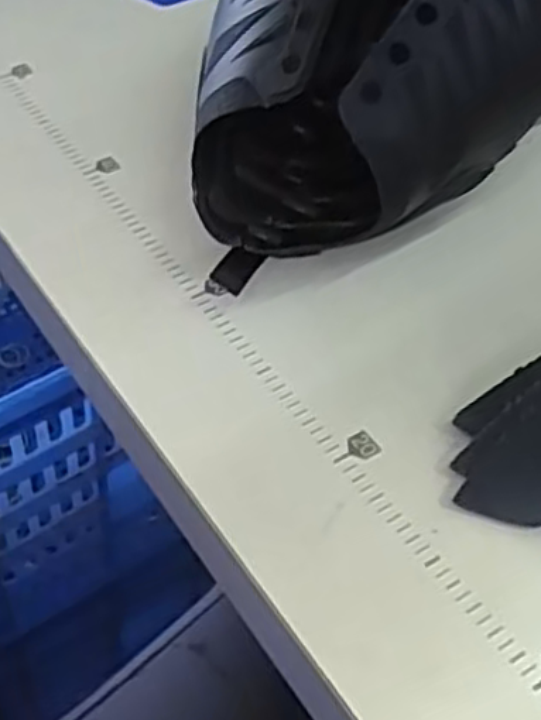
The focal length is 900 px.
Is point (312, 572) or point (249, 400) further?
point (249, 400)

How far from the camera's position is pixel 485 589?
319 mm

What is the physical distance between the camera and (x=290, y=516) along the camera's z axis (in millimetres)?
329

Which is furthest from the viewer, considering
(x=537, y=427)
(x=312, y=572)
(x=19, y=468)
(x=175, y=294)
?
(x=19, y=468)

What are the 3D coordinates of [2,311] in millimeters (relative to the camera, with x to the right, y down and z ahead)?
(-295, -53, 960)

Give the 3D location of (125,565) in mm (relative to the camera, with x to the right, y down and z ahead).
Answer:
(-132, 185, 807)

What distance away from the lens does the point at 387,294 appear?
16.02 inches

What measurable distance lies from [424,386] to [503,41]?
0.143 metres

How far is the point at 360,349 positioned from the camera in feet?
1.261

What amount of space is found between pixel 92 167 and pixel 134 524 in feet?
1.377

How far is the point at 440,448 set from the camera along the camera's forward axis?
35.4cm

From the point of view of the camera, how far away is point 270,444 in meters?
0.348

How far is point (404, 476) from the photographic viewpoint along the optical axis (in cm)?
34.6

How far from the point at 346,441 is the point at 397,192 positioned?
4.12 inches

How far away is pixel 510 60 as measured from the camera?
0.378 meters

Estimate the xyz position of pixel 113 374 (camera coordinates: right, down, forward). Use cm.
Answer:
(-6.6, 0.6, 37.0)

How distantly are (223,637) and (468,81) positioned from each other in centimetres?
26.5

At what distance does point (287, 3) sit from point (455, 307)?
0.148 metres

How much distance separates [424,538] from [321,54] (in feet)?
0.637

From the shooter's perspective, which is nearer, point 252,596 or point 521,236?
point 252,596

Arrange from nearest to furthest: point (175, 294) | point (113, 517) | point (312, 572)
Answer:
point (312, 572), point (175, 294), point (113, 517)

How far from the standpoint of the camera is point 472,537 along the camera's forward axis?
33.1 centimetres

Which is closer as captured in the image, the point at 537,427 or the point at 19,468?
the point at 537,427
